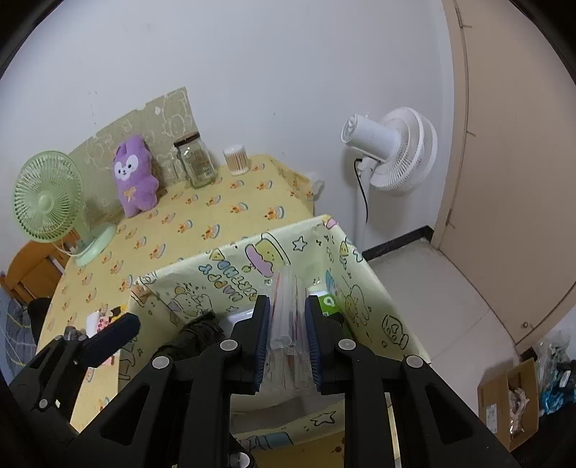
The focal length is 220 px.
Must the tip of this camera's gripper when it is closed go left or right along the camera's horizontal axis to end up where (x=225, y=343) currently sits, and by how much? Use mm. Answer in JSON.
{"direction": "left", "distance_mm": 24}

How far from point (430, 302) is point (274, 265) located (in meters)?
1.06

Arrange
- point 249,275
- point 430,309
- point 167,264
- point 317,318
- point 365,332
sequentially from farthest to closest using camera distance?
1. point 430,309
2. point 167,264
3. point 249,275
4. point 365,332
5. point 317,318

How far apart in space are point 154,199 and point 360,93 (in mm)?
728

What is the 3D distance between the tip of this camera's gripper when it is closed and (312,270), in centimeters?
9.4

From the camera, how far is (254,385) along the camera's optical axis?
0.07 meters

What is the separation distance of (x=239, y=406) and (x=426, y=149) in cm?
62.7

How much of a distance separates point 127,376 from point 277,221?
1.006 ft

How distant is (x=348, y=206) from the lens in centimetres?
88.2

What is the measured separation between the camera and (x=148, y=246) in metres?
0.40

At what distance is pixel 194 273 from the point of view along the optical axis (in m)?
0.18

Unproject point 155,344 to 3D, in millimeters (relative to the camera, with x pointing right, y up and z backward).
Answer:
(-117, -88, -160)

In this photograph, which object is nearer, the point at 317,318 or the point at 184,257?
the point at 317,318

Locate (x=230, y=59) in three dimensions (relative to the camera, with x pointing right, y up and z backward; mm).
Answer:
(-153, 517, -435)

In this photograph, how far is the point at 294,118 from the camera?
604 mm

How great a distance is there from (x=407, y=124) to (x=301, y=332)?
2.091ft

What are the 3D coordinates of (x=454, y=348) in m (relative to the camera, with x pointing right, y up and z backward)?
(0.774, -0.467, -0.723)

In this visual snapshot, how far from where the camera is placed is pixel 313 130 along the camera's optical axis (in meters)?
0.65

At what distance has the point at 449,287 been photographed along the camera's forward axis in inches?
37.26

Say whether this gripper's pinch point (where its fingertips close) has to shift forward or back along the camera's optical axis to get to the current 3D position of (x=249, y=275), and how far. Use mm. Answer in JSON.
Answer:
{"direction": "forward", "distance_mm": 73}

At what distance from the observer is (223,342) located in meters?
0.08

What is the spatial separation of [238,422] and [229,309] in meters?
0.12

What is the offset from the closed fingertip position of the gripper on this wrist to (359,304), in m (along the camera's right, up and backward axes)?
(0.052, -0.006, -0.024)

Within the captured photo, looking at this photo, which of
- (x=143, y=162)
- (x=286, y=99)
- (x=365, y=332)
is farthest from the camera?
(x=286, y=99)

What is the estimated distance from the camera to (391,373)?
2.56 inches

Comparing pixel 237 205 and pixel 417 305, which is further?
pixel 417 305

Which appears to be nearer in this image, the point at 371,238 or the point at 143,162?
the point at 143,162
